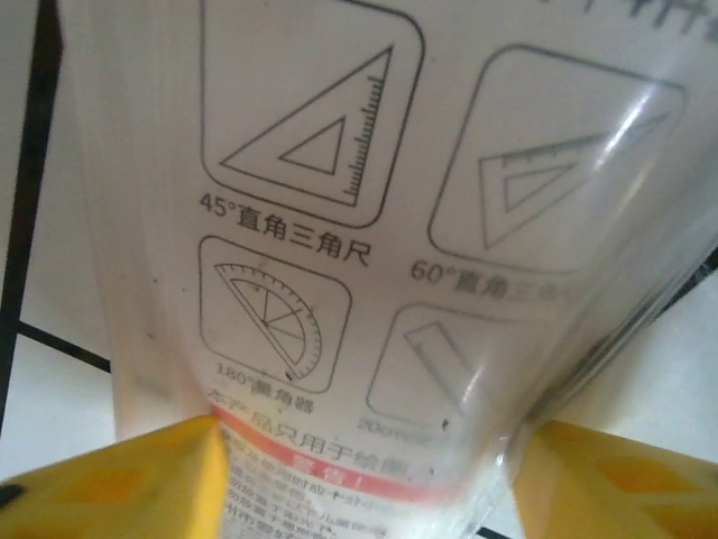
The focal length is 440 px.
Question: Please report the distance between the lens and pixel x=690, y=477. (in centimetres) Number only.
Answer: 6.4

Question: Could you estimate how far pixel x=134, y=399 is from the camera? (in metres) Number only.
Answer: 0.096

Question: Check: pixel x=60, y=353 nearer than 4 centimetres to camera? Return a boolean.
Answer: false

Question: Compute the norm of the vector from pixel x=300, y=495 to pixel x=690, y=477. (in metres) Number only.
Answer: 0.073

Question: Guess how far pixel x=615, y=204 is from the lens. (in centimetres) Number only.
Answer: 6.1

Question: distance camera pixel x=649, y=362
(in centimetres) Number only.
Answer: 7.9

